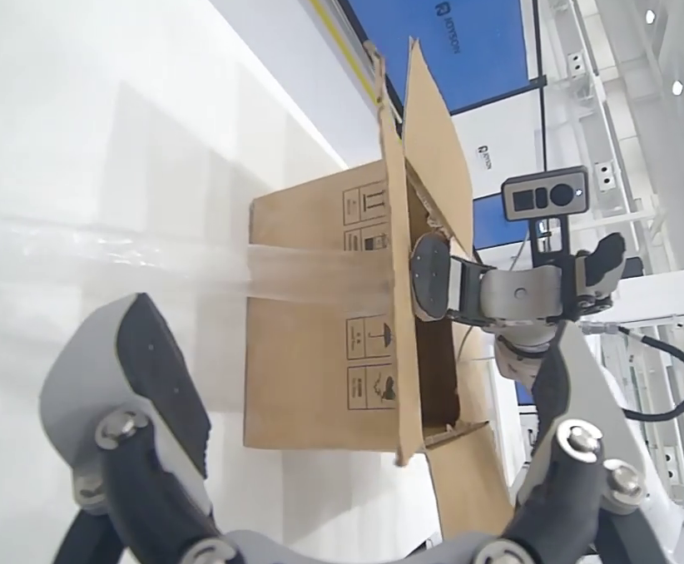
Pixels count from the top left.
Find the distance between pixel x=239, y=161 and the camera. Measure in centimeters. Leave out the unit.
40.4
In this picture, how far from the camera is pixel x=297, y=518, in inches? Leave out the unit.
15.0
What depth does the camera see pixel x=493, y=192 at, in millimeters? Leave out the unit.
4148
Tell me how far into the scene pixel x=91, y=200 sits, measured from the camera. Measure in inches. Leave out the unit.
10.3
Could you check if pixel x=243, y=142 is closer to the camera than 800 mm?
Yes
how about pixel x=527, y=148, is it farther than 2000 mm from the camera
Yes
